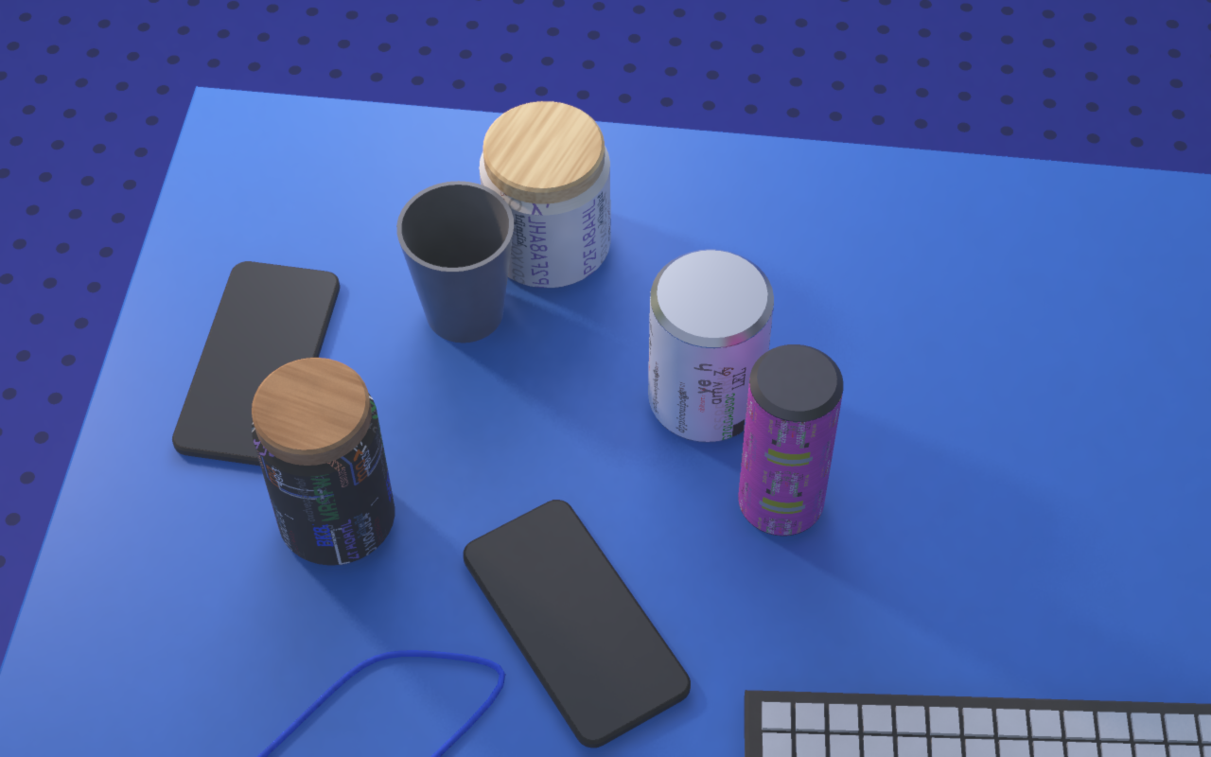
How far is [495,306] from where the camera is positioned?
48.60 inches

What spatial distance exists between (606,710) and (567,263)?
31.2 centimetres

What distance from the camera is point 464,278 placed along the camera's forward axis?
46.66 inches

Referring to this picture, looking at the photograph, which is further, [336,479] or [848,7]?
[848,7]

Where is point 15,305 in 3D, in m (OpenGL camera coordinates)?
(-0.657, 0.082, -2.127)

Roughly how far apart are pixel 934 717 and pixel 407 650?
12.10 inches

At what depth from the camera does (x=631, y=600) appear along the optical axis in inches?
44.74

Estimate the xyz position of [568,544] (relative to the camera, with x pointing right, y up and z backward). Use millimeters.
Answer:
(-23, -101, -1159)

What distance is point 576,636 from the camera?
112.3cm

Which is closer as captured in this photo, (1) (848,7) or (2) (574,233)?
(2) (574,233)

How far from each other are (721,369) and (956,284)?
0.23 m

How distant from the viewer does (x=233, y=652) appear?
44.40 inches

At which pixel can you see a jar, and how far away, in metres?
(323,461), 1.066 metres

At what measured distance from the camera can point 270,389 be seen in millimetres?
1082

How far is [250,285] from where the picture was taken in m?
1.27

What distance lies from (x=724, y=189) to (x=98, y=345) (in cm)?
99.9

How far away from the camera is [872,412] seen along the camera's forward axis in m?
1.22

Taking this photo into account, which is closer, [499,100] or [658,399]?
[658,399]
